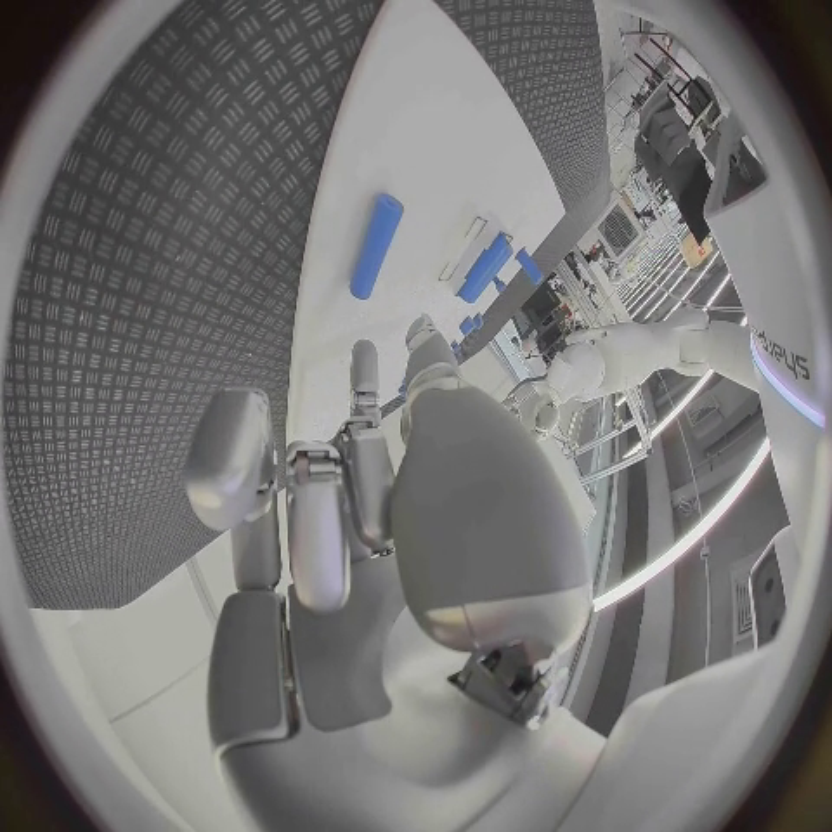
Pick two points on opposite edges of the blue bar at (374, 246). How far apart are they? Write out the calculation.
True size ≈ 5.0 cm
Endpoints: (358, 296), (391, 196)
Size in pixels = √((391 − 358)² + (296 − 196)²) = 105 px
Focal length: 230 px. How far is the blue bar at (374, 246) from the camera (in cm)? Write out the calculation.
Depth = focal length × true size / size in pixels = 230 × 5.0 / 105 = 11.0 cm
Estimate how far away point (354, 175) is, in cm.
8.2
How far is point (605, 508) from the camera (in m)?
2.131
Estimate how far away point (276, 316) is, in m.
0.123
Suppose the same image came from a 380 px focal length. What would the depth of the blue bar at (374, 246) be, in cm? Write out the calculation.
Depth = focal length × true size / size in pixels = 380 × 5.0 / 105 = 18.1 cm
